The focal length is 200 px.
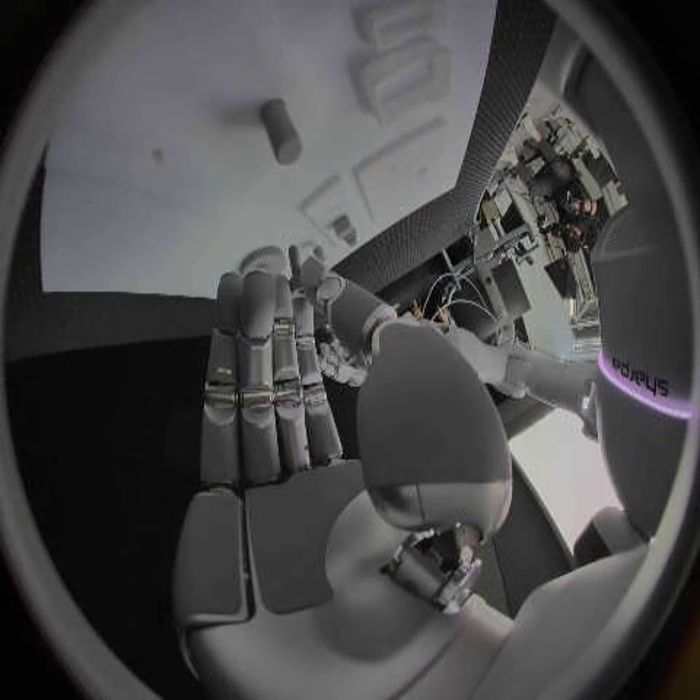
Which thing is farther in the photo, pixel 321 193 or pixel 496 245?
pixel 496 245

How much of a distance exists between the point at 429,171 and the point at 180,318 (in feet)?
1.29

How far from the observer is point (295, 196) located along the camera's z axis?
0.556 feet

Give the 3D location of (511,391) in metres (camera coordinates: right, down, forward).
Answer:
(0.415, 0.086, 0.381)

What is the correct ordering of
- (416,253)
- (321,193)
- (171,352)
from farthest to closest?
1. (416,253)
2. (171,352)
3. (321,193)

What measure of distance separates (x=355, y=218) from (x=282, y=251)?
0.11 metres

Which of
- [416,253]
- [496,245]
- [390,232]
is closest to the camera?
[390,232]

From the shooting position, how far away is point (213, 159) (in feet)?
0.30

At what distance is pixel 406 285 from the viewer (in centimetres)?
140.9

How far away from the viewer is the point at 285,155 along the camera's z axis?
8.2 centimetres

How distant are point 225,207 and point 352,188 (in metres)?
0.14

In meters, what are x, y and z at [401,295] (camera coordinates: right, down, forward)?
(0.450, -0.340, 1.499)

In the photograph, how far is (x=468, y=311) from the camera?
1229 millimetres

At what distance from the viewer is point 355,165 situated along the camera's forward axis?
0.17 meters

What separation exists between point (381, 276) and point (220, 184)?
1.738ft

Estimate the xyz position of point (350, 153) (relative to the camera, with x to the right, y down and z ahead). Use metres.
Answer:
(0.005, -0.149, 0.152)

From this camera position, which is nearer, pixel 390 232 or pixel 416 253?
pixel 390 232

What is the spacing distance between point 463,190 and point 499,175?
1.14 meters

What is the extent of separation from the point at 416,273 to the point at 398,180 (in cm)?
122.1

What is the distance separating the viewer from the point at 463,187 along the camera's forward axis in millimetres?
290

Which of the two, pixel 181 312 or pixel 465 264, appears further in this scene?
pixel 465 264

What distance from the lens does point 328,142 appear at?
13.1 centimetres

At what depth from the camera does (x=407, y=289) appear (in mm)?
1450
